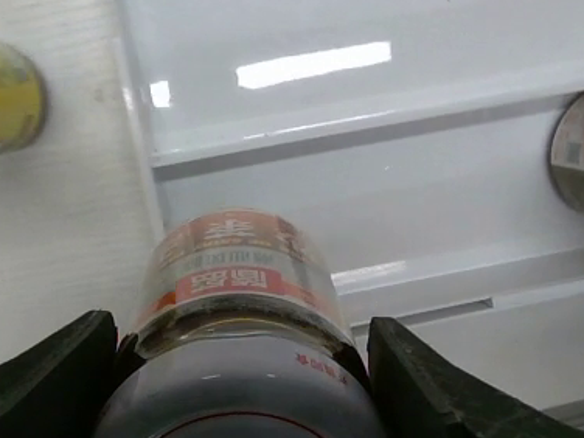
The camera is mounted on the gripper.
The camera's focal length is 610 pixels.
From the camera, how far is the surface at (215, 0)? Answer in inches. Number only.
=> 10.1
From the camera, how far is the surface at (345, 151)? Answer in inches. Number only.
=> 10.9
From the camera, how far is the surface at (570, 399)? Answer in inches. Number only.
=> 13.0
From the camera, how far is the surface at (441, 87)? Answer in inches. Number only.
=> 11.0
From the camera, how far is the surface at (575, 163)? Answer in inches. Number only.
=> 10.5
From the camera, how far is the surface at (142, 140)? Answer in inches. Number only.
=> 9.7
